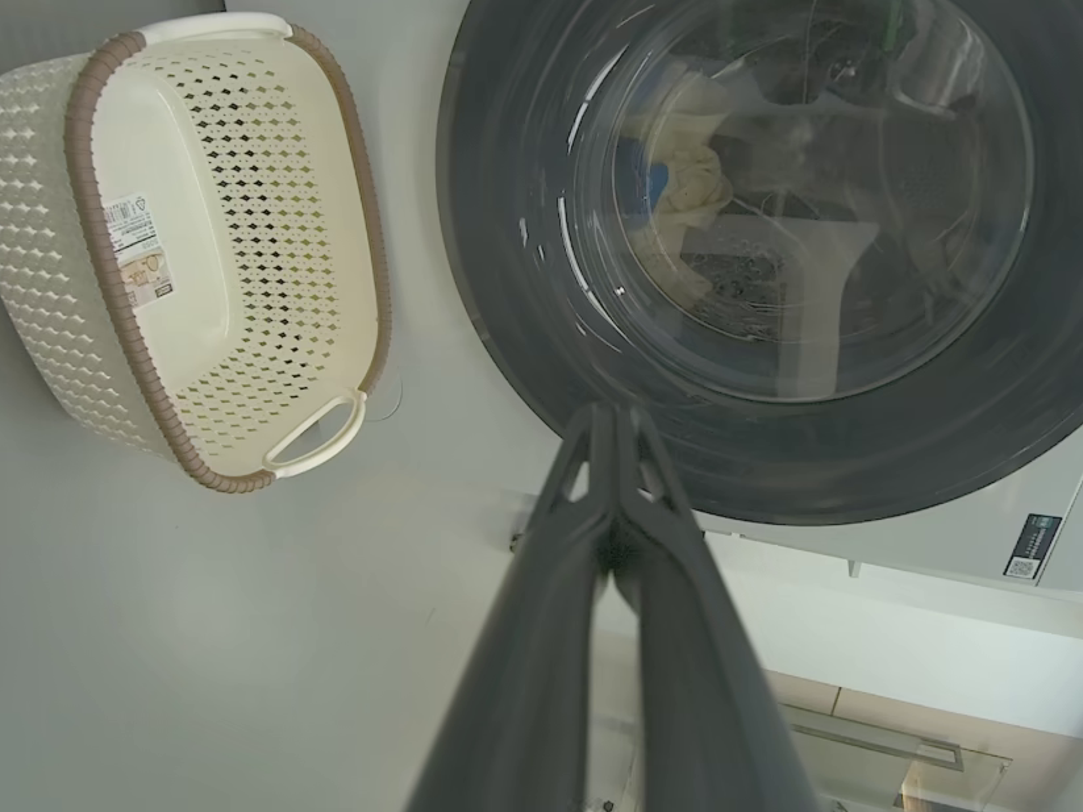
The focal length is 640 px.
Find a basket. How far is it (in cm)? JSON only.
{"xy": [162, 162], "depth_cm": 49.6}
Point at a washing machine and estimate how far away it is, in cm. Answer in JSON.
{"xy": [899, 169], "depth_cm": 43.7}
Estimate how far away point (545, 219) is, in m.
0.494
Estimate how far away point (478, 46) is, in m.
0.418
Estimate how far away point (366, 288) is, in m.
0.551
